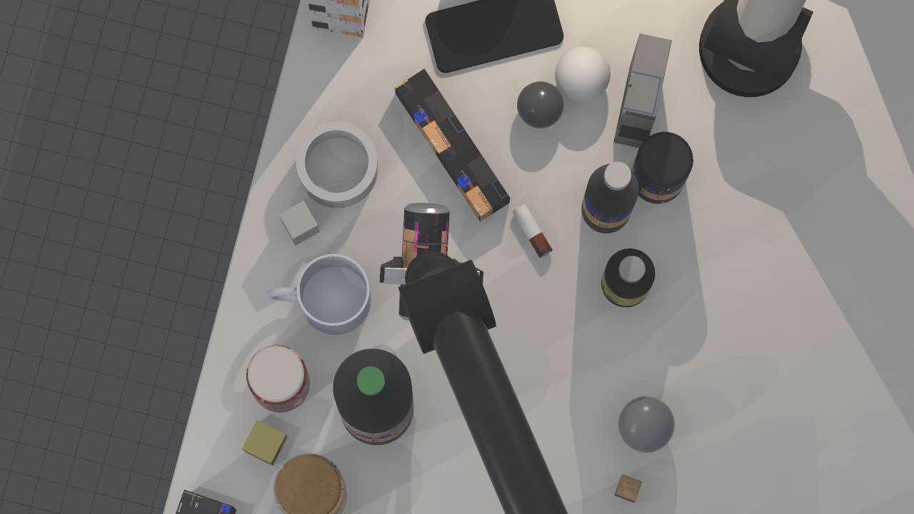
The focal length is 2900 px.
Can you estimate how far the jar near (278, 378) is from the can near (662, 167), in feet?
1.7 feet
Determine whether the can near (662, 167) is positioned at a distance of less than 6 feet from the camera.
No
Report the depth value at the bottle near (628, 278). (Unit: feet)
11.0 feet
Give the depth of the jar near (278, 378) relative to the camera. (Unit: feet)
11.0 feet
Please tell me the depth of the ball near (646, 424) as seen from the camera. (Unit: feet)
11.1 feet
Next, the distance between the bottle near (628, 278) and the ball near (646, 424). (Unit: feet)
0.6 feet
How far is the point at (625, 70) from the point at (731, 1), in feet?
0.6 feet
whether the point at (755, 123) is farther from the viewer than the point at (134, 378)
No
